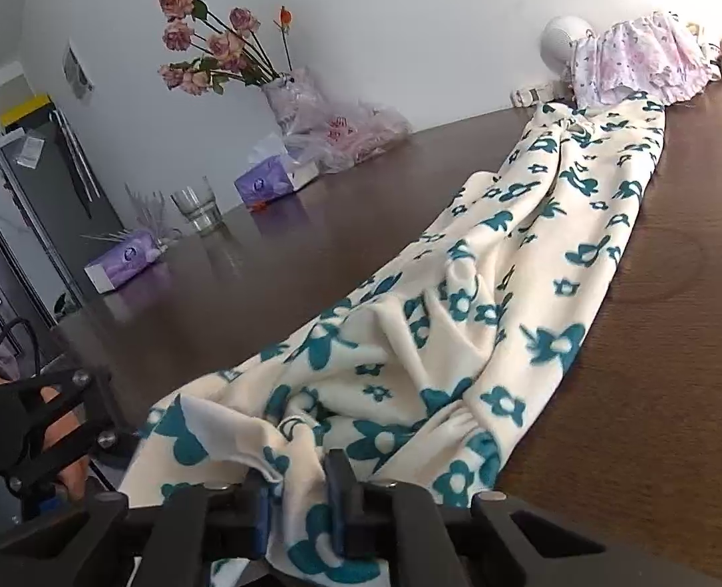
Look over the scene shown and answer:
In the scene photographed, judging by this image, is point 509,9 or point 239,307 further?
point 509,9

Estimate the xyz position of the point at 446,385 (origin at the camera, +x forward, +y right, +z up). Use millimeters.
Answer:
(177, 32, -33)

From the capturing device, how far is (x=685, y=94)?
421mm

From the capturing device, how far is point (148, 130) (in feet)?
5.951

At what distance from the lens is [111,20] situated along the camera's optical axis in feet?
4.992

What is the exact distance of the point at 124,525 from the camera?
72mm

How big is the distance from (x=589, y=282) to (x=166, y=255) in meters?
0.986

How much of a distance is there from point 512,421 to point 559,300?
0.076 metres

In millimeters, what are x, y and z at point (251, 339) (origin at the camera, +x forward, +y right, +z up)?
(370, -83, -35)

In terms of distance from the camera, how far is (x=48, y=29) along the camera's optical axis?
76.52 inches

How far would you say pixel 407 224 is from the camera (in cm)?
44.8

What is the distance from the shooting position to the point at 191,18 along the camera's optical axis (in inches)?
41.03

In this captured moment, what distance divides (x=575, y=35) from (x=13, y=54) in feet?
11.523

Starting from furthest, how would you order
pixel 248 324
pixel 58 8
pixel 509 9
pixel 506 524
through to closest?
pixel 58 8 > pixel 509 9 > pixel 248 324 > pixel 506 524

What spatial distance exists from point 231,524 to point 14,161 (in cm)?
336.2

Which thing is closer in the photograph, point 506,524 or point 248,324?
point 506,524

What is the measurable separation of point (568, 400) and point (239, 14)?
3.704 feet

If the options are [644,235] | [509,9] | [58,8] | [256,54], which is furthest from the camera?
[58,8]

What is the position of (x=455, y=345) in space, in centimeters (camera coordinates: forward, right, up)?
(18.5, 3.6, -1.9)

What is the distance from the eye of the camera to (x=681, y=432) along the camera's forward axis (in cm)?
13.4

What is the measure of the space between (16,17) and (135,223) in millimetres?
1661

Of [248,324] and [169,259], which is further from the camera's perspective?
[169,259]

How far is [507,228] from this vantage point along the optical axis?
25.6 cm
